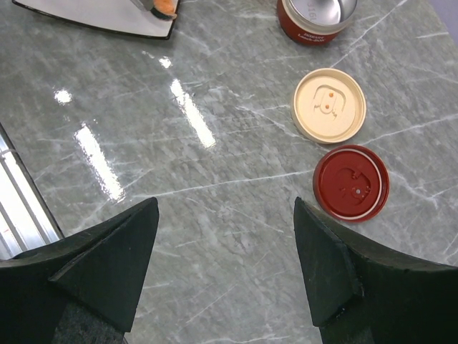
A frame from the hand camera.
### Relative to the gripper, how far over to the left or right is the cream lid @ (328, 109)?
0.151 meters to the right.

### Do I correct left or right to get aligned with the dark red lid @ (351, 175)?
Right.

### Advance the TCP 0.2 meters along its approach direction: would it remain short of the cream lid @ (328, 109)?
Yep.

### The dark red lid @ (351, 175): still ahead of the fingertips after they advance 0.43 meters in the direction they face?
Nope.

